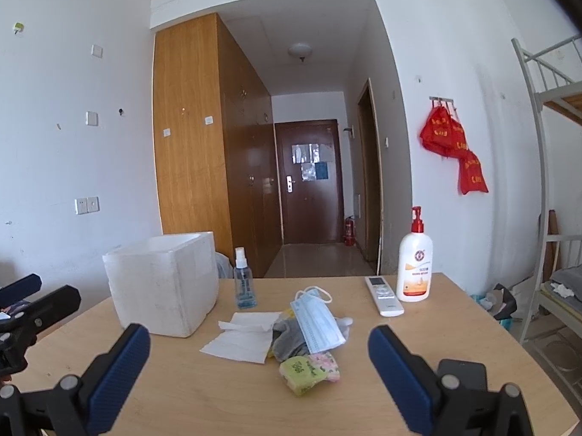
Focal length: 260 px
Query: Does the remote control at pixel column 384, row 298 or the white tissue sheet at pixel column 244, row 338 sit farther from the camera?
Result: The remote control.
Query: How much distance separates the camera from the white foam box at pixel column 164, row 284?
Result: 418 mm.
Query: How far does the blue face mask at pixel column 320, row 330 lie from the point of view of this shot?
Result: 335 mm.
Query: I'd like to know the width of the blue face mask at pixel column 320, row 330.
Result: 48 mm.
